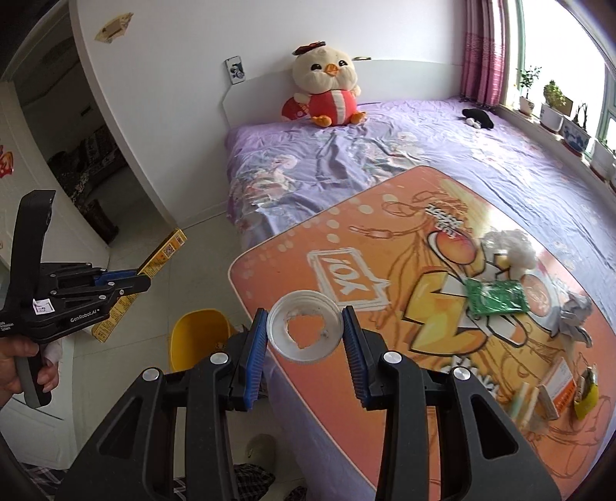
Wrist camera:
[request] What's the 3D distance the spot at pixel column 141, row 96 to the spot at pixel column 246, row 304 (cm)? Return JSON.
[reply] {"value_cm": 133.9}
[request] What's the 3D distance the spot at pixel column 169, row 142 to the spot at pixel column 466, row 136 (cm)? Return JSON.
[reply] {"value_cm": 166.9}
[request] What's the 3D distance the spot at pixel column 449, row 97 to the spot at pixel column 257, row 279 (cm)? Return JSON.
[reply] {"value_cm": 197.3}
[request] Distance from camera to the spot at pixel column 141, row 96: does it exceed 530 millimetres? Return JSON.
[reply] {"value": true}
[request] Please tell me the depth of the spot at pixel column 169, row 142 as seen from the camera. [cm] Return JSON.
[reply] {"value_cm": 107.9}
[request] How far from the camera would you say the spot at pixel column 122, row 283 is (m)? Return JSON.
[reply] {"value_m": 0.172}
